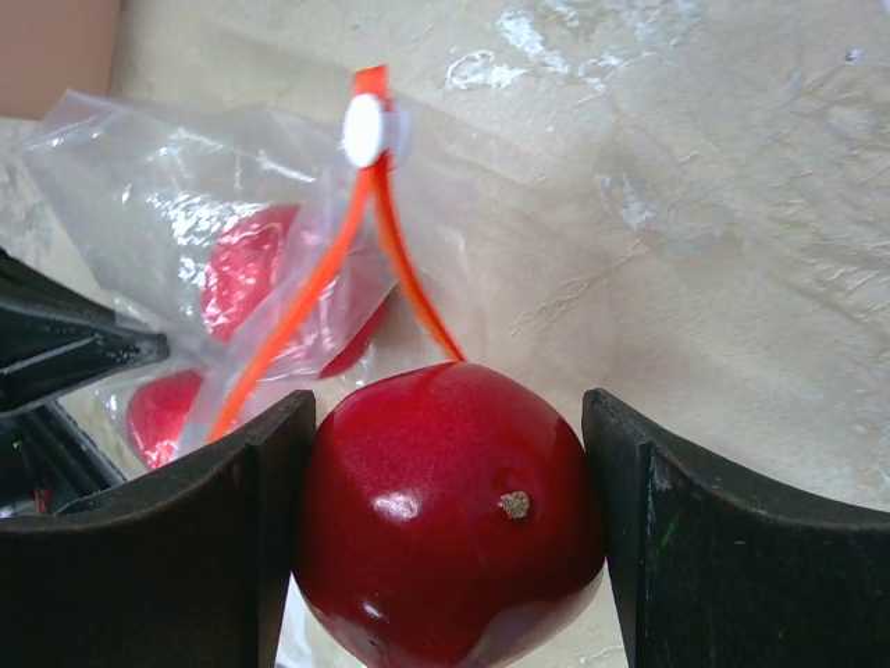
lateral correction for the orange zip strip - left: 1.8 centimetres
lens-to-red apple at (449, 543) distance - 10.2 centimetres
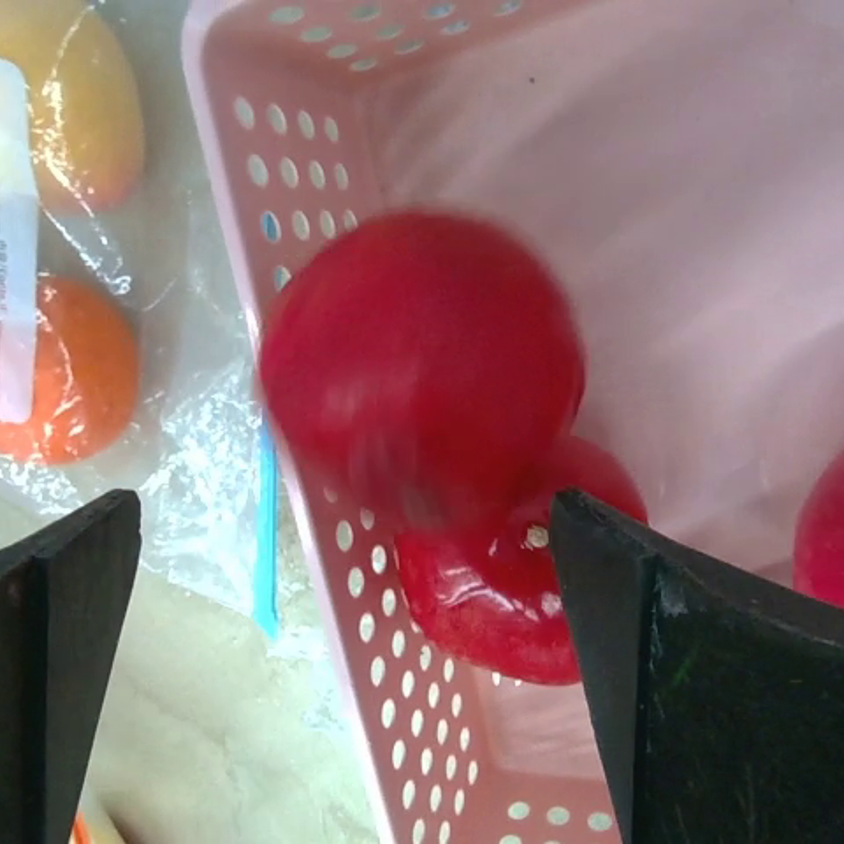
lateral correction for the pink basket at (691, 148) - right: 10.0 centimetres
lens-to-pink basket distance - 19.6 centimetres
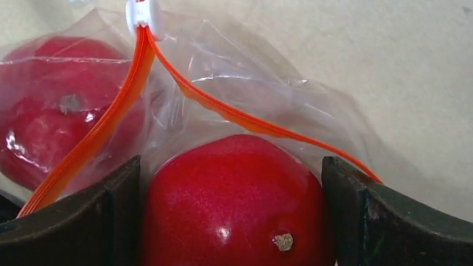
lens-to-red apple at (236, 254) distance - 9.4 centimetres
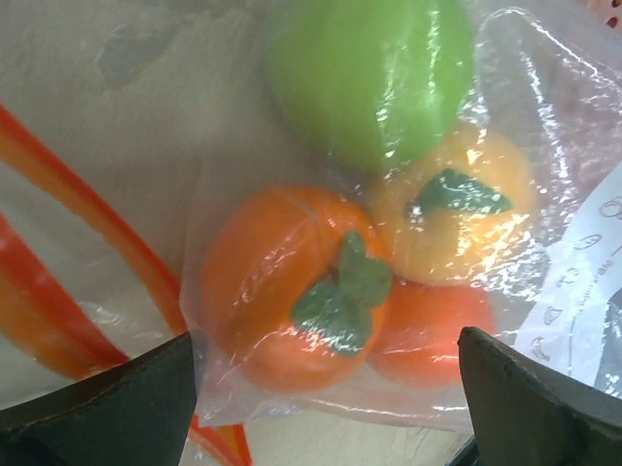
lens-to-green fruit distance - 14.5 centimetres
